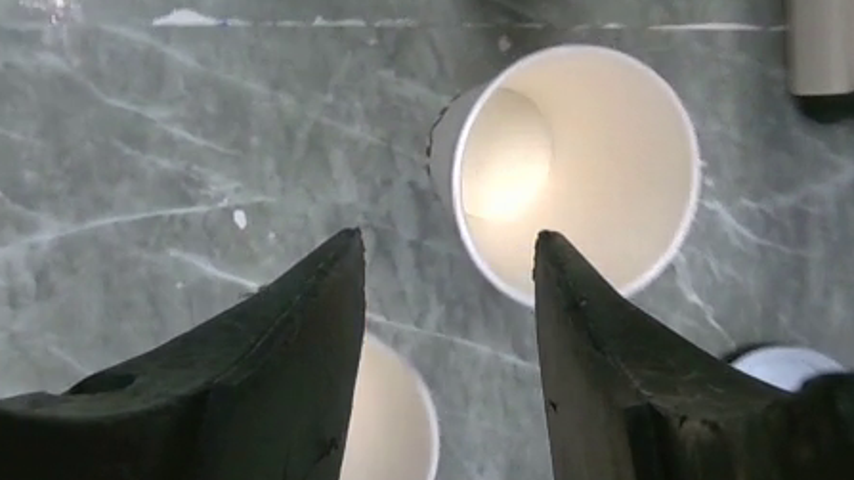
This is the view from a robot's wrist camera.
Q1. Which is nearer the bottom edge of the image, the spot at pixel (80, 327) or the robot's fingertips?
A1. The spot at pixel (80, 327) is nearer the bottom of the image than the robot's fingertips.

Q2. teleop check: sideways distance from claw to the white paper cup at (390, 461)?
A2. Just about 2.2cm to the left.

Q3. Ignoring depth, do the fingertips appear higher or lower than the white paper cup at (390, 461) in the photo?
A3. The fingertips are higher in the photo.

